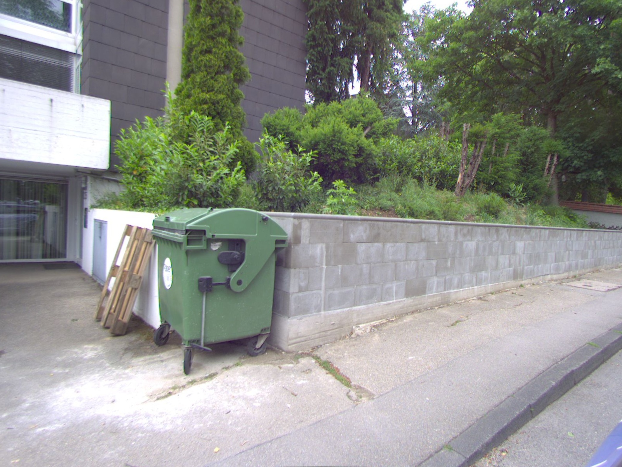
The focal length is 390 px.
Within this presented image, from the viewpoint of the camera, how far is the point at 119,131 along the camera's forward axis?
27.2ft

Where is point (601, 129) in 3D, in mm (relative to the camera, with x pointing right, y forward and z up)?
(12389, 15972, 4253)

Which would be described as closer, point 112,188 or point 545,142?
point 112,188

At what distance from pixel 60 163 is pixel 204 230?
18.2 feet

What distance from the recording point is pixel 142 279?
4.55 meters

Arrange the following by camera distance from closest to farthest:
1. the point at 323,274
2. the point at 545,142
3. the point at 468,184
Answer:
the point at 323,274
the point at 468,184
the point at 545,142

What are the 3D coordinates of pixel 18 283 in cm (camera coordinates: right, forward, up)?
(-512, 695, -84)

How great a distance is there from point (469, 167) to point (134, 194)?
8.73 m

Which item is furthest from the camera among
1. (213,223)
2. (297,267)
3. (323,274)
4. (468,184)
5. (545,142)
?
(545,142)

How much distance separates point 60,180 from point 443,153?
1135 cm

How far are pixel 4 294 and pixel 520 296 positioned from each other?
27.7 ft

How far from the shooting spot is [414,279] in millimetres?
5406

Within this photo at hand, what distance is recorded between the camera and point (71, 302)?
5762 millimetres

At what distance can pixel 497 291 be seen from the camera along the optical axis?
6916 millimetres

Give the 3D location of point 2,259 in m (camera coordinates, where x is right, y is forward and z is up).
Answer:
(-7.13, 9.19, -0.57)

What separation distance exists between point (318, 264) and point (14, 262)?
335 inches

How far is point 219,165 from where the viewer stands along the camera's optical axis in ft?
17.6

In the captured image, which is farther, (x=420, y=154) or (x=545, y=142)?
(x=545, y=142)

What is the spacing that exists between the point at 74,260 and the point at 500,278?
9.77m

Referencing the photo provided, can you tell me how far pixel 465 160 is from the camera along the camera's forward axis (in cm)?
1279

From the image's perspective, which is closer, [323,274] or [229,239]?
[229,239]

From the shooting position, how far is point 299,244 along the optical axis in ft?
13.5

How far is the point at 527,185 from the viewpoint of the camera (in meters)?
13.6
